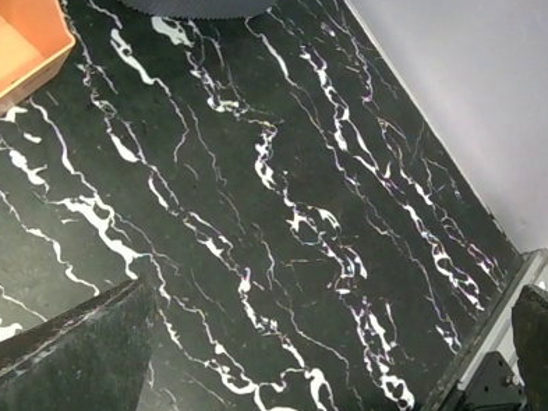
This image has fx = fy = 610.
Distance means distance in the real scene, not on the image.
distance between the spot at (45, 98) and the spot at (416, 116) ... 408mm
farthest of the spot at (416, 116) and the spot at (333, 205) ... the spot at (416, 116)
viewer distance to the spot at (177, 340) ... 443mm
spatial distance the spot at (177, 340) to the spot at (497, 87) ... 451mm
the spot at (497, 87)/the spot at (45, 98) farther from lens ... the spot at (497, 87)
